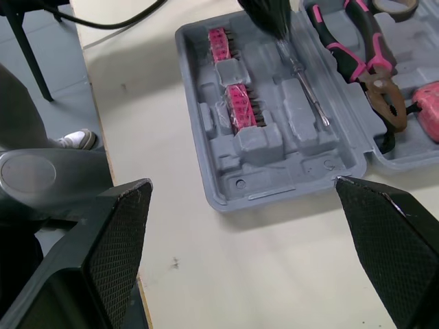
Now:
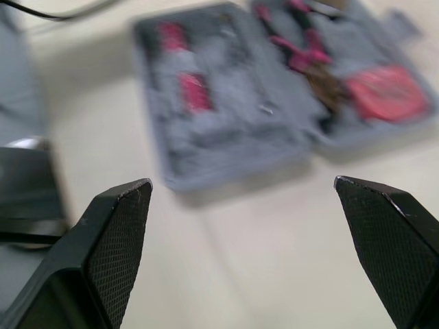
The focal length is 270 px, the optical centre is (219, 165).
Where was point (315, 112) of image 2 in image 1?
[377, 128]
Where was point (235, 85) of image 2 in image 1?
[285, 97]
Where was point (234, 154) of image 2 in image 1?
[282, 174]
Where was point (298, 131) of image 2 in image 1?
[354, 150]
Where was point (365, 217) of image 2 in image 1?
on the gripper
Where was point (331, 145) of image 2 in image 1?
[391, 167]
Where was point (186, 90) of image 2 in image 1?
[233, 104]
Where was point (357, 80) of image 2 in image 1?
[424, 91]
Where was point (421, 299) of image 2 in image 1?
on the gripper
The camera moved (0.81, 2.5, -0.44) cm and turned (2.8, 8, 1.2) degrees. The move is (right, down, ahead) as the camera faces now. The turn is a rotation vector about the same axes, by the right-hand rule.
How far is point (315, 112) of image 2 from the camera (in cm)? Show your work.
Same point in image 1: (377, 128)
Lens distortion: small
Corrected for the turn = (377, 128) rotated by (-2.8, -8, -1.2) degrees = (329, 141)
Shift in y = 141 - 112 = 29 px
Pixels from centre = 141 - 165 = -24 px
Depth = (focal length * move down - pixels from centre * move ahead) / shift = (270 * 2.5 - (-24) * (-0.44)) / 29 = (675 - 10.56) / 29 = 664.44 / 29 = 22.9 cm
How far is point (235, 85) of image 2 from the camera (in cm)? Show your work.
Same point in image 1: (285, 97)
Lens distortion: small
Corrected for the turn = (285, 97) rotated by (-2.8, -8, -1.2) degrees = (244, 111)
Shift in y = 111 - 85 = 26 px
Pixels from centre = 111 - 165 = -54 px
Depth = (focal length * move down - pixels from centre * move ahead) / shift = (270 * 2.5 - (-54) * (-0.44)) / 26 = (675 - 23.76) / 26 = 651.24 / 26 = 25.0 cm
